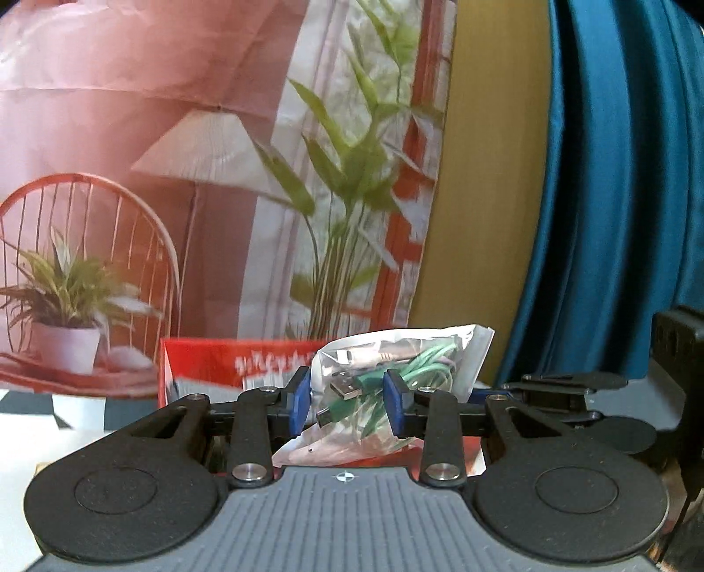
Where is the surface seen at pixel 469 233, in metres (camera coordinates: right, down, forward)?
(0.280, -0.140, 0.694)

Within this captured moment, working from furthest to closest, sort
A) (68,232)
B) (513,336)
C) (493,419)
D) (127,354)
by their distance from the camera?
(513,336), (127,354), (68,232), (493,419)

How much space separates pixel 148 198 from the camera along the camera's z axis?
424mm

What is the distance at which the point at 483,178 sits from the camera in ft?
2.20

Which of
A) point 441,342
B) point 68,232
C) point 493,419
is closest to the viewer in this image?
point 493,419

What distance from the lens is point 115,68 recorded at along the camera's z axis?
32.0 centimetres

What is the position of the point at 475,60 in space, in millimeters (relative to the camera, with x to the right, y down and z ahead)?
(324, -583, 612)

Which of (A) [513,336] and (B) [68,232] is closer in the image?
(B) [68,232]

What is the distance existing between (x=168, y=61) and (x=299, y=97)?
0.24 metres

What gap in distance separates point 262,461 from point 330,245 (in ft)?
1.82

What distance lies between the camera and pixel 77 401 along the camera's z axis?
32.7cm

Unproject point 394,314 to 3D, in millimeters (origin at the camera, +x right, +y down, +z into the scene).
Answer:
(107, 42, 718)

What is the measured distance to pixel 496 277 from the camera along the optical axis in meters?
0.71

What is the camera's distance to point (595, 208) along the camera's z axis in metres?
0.58

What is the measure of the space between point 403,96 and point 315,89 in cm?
19.9

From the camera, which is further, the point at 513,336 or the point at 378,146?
the point at 513,336

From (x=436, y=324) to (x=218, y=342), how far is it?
1.718 feet

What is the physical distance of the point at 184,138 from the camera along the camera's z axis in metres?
0.42

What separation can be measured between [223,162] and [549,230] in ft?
2.33

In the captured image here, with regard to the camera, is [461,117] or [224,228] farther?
[461,117]

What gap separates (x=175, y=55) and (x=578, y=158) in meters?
0.90

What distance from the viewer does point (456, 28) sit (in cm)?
59.4

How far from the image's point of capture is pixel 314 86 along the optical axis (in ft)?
1.63
